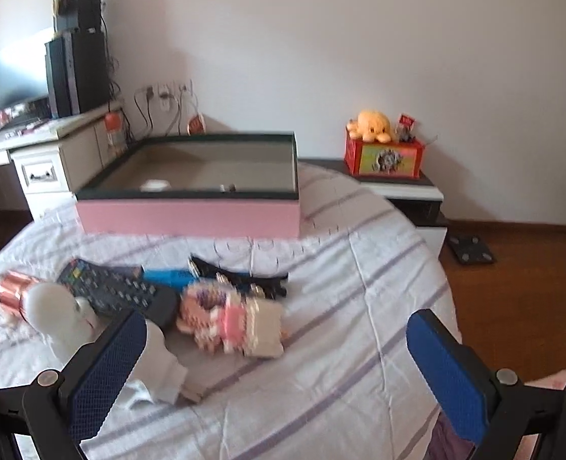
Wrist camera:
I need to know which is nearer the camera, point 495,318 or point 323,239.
point 323,239
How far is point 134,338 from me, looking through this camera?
about 0.096 m
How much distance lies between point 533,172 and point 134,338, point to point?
about 2.194 m
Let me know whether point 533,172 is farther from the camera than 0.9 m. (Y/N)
Y
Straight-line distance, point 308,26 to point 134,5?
about 0.843 m
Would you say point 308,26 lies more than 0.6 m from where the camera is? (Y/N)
Y
